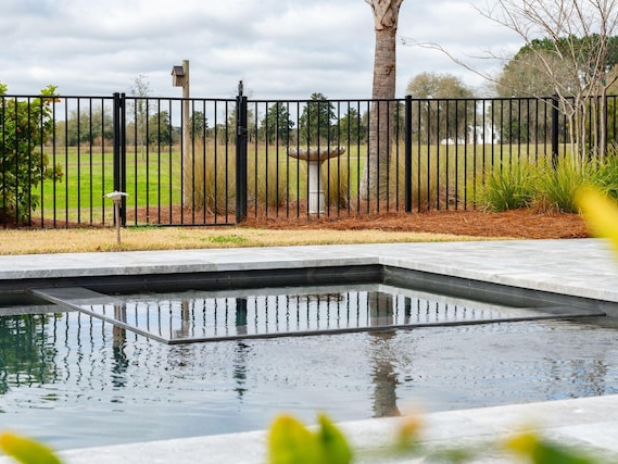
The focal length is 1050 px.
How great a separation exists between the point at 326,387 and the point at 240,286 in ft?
10.8

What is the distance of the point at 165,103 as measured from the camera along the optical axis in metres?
13.1

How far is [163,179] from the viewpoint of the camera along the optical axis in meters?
23.9

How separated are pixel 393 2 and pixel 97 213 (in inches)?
198

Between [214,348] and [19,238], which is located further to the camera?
[19,238]

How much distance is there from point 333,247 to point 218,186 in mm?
4473

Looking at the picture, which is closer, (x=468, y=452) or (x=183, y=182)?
(x=468, y=452)

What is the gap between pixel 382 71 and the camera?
562 inches

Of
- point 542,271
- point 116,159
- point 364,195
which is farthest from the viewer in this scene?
point 364,195

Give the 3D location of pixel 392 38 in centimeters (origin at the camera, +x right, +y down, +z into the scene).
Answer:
(114, -263, 1419)

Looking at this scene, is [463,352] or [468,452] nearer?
[468,452]

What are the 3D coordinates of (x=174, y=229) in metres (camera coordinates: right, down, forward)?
(-1.40, -0.02, 10.84)

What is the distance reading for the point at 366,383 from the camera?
4.20 m

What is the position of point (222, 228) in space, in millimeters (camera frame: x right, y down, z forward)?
(-938, -35, 11290)

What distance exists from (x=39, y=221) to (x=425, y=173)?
481cm

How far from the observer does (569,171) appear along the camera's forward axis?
36.7 feet

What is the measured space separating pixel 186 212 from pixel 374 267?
19.5ft

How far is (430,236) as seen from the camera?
985 centimetres

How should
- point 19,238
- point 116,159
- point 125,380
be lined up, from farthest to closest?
point 116,159, point 19,238, point 125,380

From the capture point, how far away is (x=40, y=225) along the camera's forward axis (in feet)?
38.3

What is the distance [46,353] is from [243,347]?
0.93 meters

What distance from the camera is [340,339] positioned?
5245mm

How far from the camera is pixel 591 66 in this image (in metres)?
14.5
